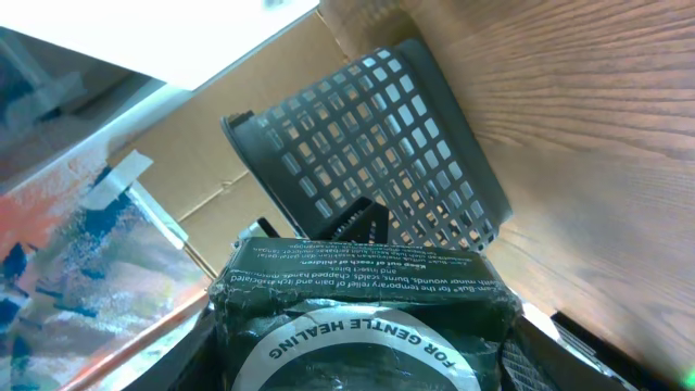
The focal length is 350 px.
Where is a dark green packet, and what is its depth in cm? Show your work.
Location: (345, 315)
Edge pixels: (215, 314), (519, 313)
Span in the image = √((519 - 215)² + (314 - 313)²) = 304 px
Real span ≈ 5.9 cm
Depth = focal length · real span / span in the image = 350 · 5.9 / 304 = 6.8 cm
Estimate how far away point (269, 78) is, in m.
0.830
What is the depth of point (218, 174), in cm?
84.7
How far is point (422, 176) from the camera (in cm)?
48.4
